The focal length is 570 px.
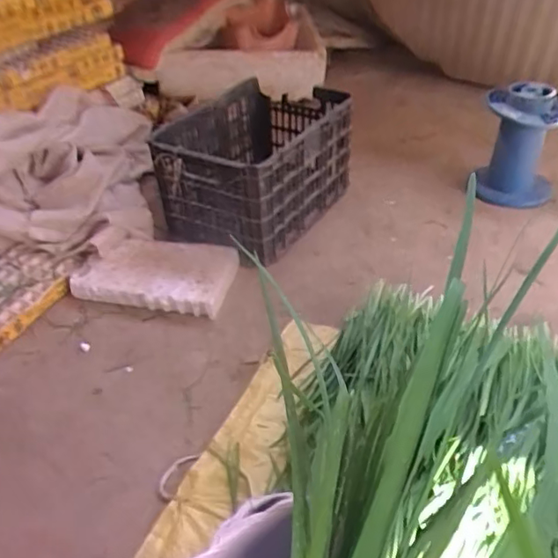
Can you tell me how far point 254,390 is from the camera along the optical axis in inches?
42.43

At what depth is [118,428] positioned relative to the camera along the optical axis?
3.409ft

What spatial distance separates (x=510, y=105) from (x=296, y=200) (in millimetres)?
641

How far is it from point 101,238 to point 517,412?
1013 mm

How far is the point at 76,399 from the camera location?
3.620 feet

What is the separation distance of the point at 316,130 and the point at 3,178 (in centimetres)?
79.6

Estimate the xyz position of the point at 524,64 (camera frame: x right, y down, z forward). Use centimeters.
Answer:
(94.5, -82.6, 219.3)

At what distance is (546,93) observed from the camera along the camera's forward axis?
5.076 feet

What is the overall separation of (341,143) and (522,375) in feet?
3.036

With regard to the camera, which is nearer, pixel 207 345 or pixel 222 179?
pixel 207 345

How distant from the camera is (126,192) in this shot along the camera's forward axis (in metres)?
1.584

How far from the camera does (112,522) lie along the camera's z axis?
90.5 cm

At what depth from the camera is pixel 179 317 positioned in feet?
4.197

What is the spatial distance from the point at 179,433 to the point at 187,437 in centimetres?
1.7

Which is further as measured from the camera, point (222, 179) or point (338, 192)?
point (338, 192)

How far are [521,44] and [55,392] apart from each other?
2023 millimetres

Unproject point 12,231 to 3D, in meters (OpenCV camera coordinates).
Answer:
(-0.637, -0.115, 1.361)

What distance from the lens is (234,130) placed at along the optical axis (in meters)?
1.950

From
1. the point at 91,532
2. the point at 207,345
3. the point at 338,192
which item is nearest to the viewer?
the point at 91,532

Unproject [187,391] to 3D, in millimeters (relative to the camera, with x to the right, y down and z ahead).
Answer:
(-178, 220, 1114)

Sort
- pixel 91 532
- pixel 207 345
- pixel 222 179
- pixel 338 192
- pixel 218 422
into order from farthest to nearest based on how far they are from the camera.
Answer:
pixel 338 192, pixel 222 179, pixel 207 345, pixel 218 422, pixel 91 532

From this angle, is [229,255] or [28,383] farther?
[229,255]

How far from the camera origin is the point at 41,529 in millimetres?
906
